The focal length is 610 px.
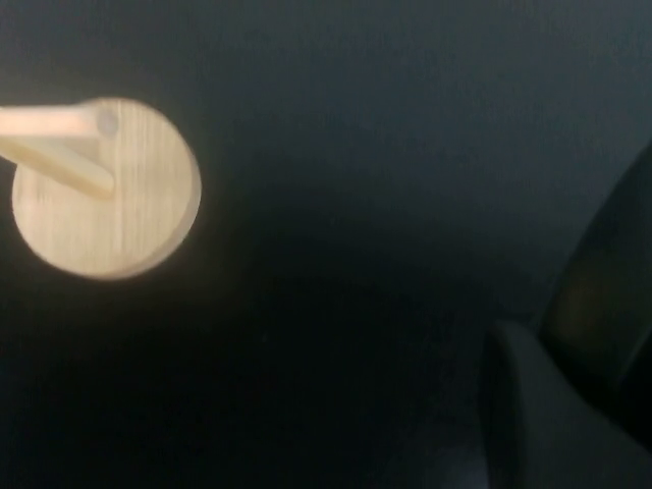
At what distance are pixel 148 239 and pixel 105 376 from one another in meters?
0.054

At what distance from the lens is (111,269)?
231 mm

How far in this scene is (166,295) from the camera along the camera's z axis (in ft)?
0.776

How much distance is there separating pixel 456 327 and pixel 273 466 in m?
0.083

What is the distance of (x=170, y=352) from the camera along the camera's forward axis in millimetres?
232

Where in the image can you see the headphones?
(611, 276)

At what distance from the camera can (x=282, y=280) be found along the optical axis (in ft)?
0.764

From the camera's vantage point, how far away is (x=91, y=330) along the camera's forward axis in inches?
9.34

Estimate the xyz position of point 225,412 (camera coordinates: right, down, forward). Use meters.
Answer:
(-0.034, 0.059, 0.226)

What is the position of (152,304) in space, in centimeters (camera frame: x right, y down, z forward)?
(-6.3, 2.0, 23.6)

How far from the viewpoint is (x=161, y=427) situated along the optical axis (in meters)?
0.227

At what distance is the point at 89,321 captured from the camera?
0.781ft

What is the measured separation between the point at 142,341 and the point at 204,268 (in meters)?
0.036

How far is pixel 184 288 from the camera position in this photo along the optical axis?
0.236 metres

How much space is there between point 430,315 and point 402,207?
1.65 inches
